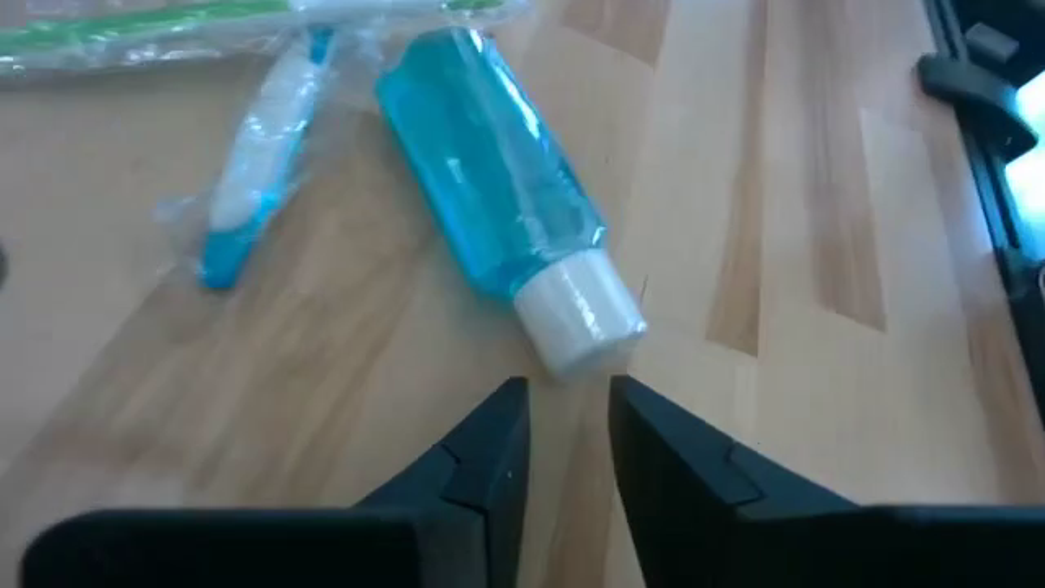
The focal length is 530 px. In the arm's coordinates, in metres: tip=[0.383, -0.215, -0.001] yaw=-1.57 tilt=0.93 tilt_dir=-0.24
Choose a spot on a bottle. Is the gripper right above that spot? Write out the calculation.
Bottle: pixel (516, 214)
Going straight down, the gripper lands at: (561, 403)
Offset right in the image ~ -0.016 m
Offset up in the image ~ 0.033 m
Image right, in the arm's axes = (cos(yaw), sin(yaw)) = (cos(-1.57), sin(-1.57)) = (0.001, -1.000)
Image up, in the arm's axes = (-sin(yaw), cos(yaw)) = (1.000, 0.001)
Move = offset right * image right + offset up * image up = -0.016 * (0.001, -1.000) + 0.033 * (1.000, 0.001) = (0.033, 0.016) m
Goal = tip + move = (0.383, -0.215) + (0.033, 0.016) = (0.416, -0.199) m
Length of the move = sqrt(0.033**2 + 0.016**2) = 0.037 m
Lined up (within 0.02 m)? 0.037 >= 0.02, so no
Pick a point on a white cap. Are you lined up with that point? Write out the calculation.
White cap: pixel (575, 302)
Going straight down, the gripper lands at: (561, 403)
Offset right in the image ~ -0.003 m
Offset up in the image ~ 0.015 m
Image right, in the arm's axes = (cos(yaw), sin(yaw)) = (cos(-1.57), sin(-1.57)) = (0.001, -1.000)
Image up, in the arm's axes = (-sin(yaw), cos(yaw)) = (1.000, 0.001)
Move = offset right * image right + offset up * image up = -0.003 * (0.001, -1.000) + 0.015 * (1.000, 0.001) = (0.015, 0.003) m
Goal = tip + move = (0.383, -0.215) + (0.015, 0.003) = (0.398, -0.212) m
Length of the move = sqrt(0.015**2 + 0.003**2) = 0.015 m
Lined up (within 0.02 m)? 0.015 < 0.02, so yes
